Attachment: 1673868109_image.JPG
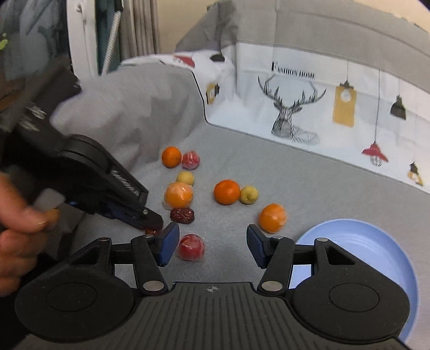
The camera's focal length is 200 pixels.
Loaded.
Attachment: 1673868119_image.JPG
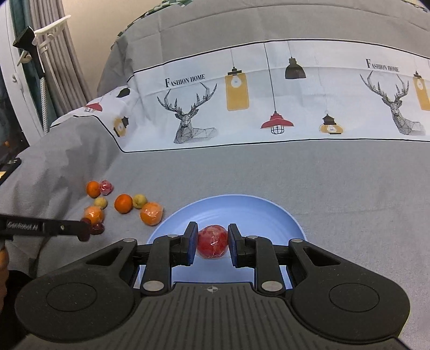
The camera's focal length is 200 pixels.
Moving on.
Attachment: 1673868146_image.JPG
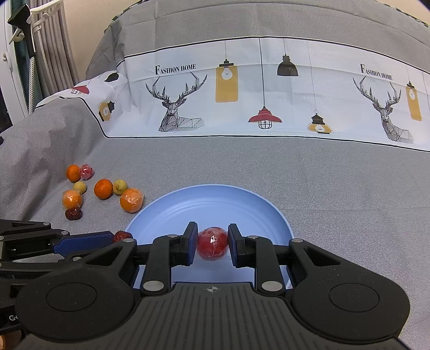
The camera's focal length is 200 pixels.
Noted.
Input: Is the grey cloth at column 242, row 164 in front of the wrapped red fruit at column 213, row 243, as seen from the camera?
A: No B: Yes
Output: A
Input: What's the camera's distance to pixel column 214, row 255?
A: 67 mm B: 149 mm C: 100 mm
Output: B
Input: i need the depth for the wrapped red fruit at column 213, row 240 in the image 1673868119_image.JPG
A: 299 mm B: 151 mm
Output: B
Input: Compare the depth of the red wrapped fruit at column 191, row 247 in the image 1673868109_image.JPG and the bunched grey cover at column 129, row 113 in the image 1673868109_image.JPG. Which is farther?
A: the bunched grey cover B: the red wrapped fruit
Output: A
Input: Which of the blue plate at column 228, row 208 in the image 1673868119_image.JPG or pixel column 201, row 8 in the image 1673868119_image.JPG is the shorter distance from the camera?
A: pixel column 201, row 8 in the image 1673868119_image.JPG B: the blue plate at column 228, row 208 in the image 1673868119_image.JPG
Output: B
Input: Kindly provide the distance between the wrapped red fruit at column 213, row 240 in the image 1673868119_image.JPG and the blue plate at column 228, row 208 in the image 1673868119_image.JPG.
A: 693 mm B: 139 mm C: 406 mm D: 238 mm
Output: B
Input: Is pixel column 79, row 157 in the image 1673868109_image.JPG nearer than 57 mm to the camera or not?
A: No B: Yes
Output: A
